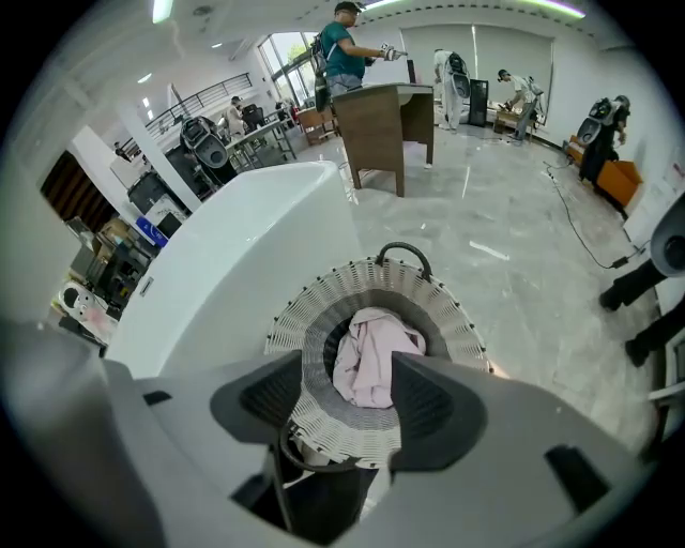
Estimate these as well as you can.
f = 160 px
If I'm looking through this camera, how far away is the pink cloth at column 369, row 358?

The depth is 41.9 cm.

If I'm looking through this camera, how far away is the spot at pixel column 412, row 148?

The depth is 169.7 cm.

If I'm looking through this camera, how far away is the spot at pixel column 237, row 261?

The depth is 24.3 cm.

If I'm looking through this camera, how far away is the spot at pixel column 345, row 177?

The depth is 157.7 cm.

